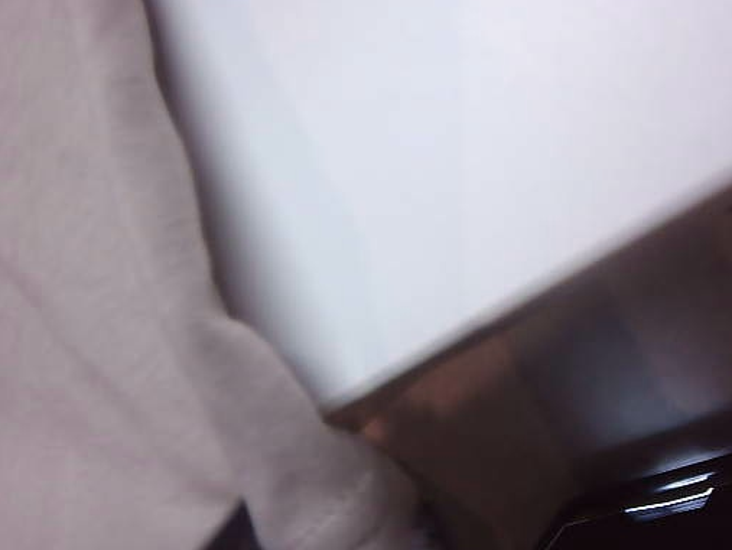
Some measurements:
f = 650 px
From where the camera stands, is the surface at (156, 360) or the surface at (416, 88) closer?
The surface at (416, 88)
Estimate how far from the lens the surface at (419, 49) is.
Approx. 73mm
which is deeper the surface at (703, 400) or the surface at (647, 197)
The surface at (703, 400)
Straight-line distance, the surface at (156, 360) to the surface at (703, 400)?
Approx. 763mm
